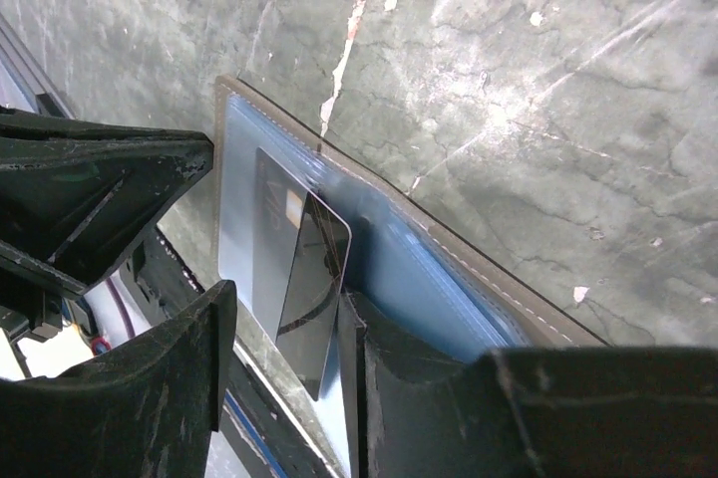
Measured from the fingertips, the black credit card at (311,301) is 1.2 cm away.
